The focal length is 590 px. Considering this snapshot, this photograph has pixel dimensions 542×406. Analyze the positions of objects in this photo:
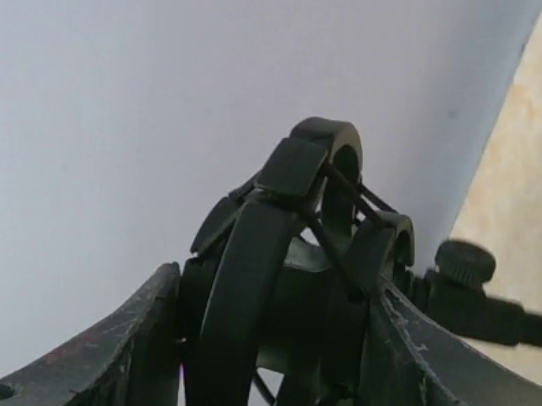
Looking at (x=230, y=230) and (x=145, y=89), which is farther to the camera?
(x=145, y=89)

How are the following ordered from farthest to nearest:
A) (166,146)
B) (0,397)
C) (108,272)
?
(108,272), (166,146), (0,397)

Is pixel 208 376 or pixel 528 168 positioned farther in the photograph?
pixel 528 168

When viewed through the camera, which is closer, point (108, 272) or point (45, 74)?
point (45, 74)

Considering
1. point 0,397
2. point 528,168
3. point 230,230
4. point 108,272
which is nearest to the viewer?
point 0,397

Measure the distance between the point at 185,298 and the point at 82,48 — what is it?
352 millimetres

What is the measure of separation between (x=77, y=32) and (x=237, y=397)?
14.41 inches

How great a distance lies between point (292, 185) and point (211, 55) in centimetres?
34.4

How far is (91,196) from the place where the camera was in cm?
49.2

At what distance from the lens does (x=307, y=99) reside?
1.593ft

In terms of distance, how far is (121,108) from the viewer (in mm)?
455

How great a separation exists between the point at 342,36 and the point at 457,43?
104 millimetres

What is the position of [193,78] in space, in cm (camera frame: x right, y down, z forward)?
(-5.9, -9.5, 45.3)

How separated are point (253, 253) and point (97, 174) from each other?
39.2 cm

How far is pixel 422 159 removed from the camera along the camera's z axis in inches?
21.62

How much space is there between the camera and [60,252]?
0.517 metres

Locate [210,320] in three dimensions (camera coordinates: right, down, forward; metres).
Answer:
(-0.011, 0.022, 0.112)

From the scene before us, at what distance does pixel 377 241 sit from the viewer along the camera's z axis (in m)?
0.143

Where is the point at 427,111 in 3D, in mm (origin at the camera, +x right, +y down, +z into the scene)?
(140, -82, 520)

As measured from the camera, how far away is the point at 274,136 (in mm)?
499

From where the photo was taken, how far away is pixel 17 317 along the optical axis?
547 millimetres

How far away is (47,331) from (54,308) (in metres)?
0.030

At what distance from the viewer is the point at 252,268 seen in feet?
0.379
